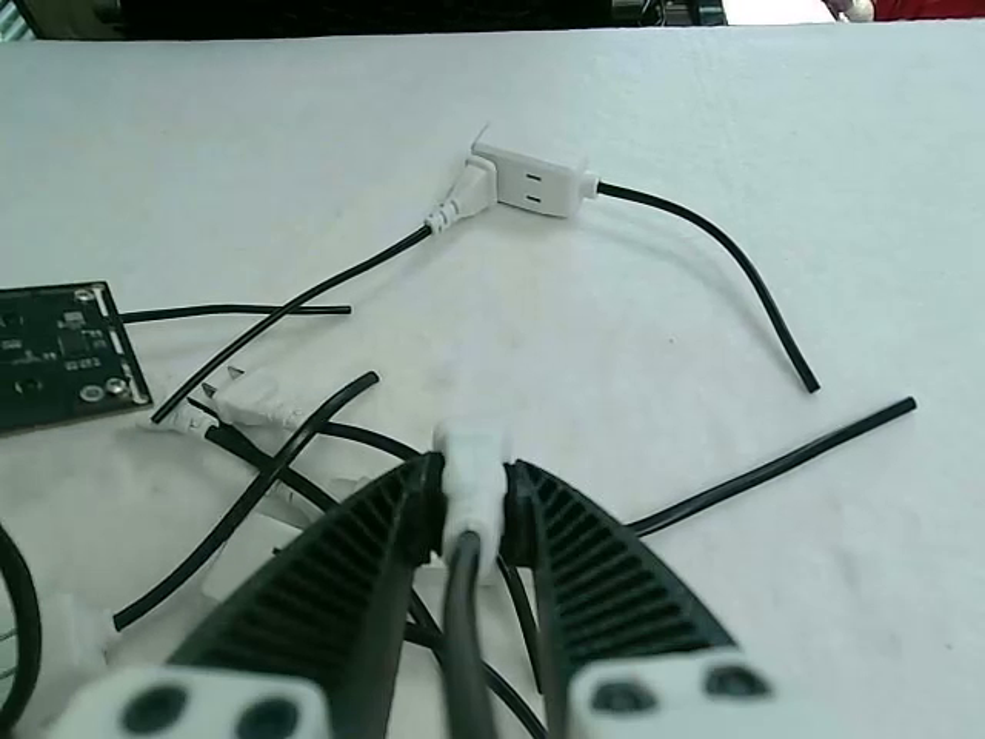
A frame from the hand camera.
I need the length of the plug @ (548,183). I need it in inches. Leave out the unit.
1.7
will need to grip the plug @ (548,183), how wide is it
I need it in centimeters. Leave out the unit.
2.9
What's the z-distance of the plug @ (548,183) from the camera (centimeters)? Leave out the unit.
28.3
